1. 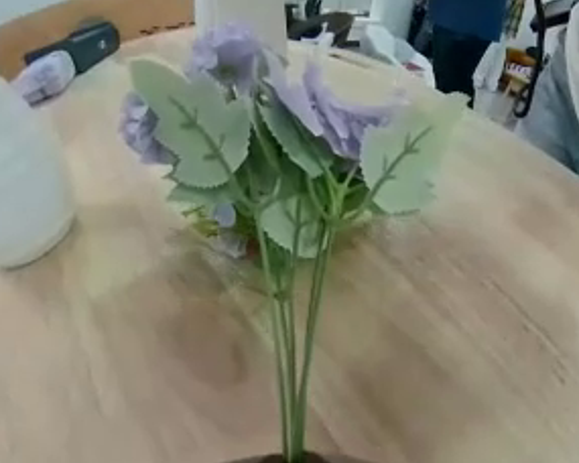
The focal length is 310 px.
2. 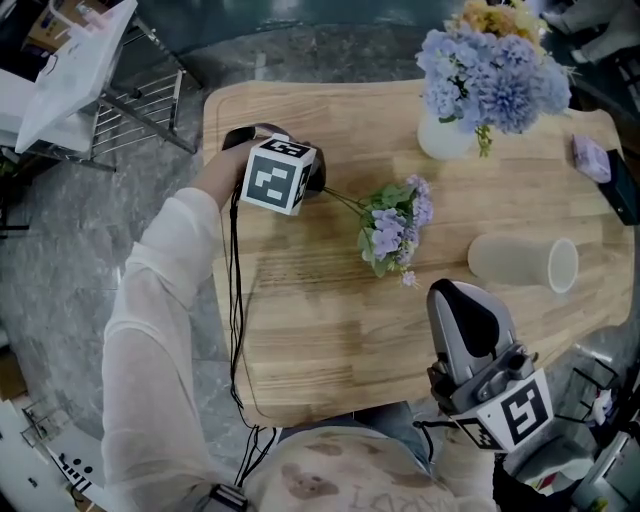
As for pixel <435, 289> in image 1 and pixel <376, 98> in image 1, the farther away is pixel <376, 98> in image 1.
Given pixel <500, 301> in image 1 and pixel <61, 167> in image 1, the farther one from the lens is pixel <61, 167> in image 1.
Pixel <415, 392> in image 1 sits 128 mm from the camera.
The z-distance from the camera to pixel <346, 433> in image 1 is 114 mm.
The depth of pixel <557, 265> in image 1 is 199 mm.
